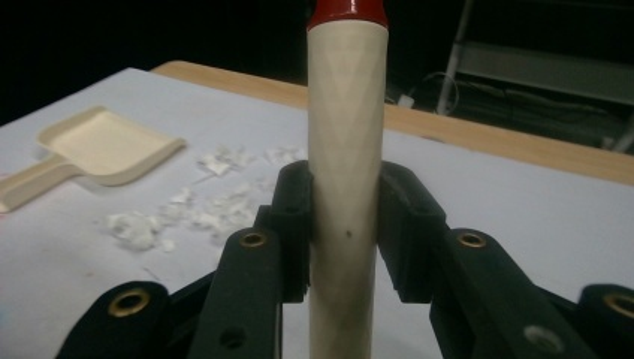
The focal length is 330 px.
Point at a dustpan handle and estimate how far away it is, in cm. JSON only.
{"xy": [27, 183], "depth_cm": 33.3}
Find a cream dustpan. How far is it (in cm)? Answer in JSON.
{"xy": [103, 148], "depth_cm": 40.5}
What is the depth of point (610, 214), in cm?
29.8
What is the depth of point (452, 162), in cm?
36.2
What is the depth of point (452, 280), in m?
0.065
